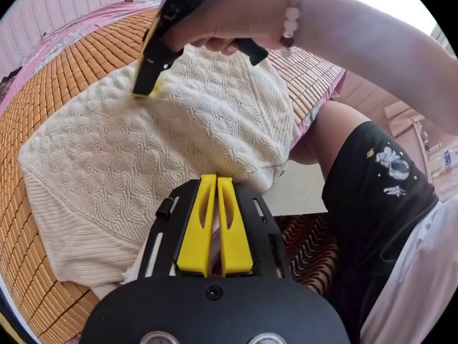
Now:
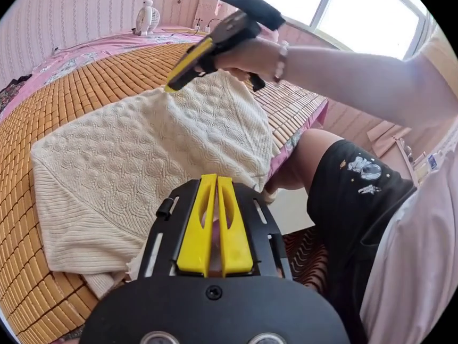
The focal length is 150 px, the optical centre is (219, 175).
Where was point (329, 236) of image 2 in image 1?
[343, 233]
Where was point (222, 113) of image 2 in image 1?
[234, 83]
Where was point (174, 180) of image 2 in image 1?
[173, 177]
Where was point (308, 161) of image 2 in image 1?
[328, 141]
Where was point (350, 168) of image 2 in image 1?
[378, 160]
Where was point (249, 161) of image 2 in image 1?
[266, 147]
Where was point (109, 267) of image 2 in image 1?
[110, 278]
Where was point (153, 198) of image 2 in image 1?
[150, 200]
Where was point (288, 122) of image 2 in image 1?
[307, 92]
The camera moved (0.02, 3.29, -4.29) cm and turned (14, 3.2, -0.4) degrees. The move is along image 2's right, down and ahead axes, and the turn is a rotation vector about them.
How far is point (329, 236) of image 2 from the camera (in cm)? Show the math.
Match in image 1: (343, 233)
Lens distortion: too large to triangulate
Depth by eye: about 21.6 cm
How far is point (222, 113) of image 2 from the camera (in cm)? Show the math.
Match in image 1: (234, 83)
Lens distortion: too large to triangulate
Depth by eye: about 28.3 cm
